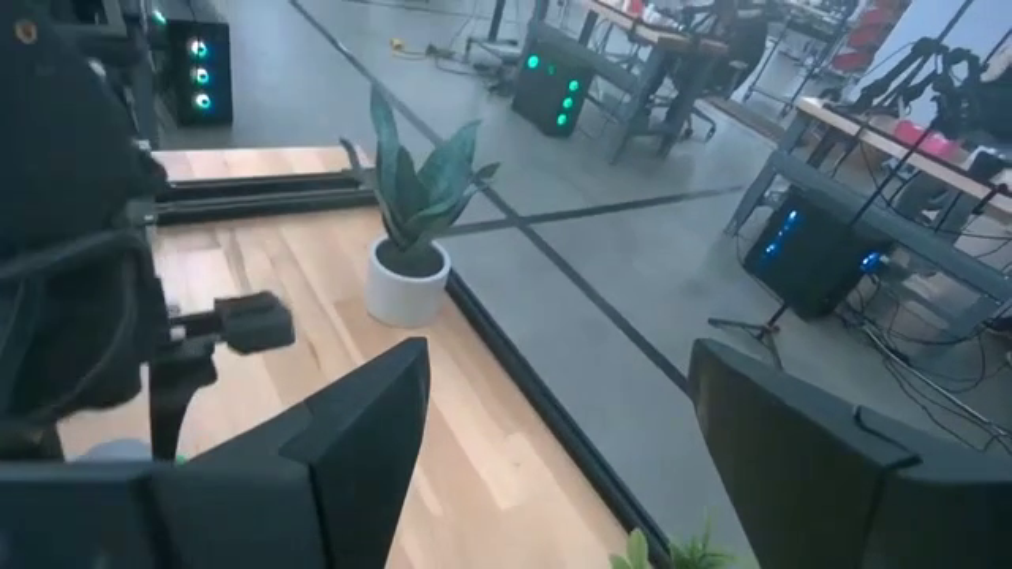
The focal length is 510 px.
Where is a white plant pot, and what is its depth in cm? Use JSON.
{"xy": [402, 297], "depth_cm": 59.2}
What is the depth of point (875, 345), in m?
2.805
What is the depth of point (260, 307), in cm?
27.3
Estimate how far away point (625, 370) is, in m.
2.054
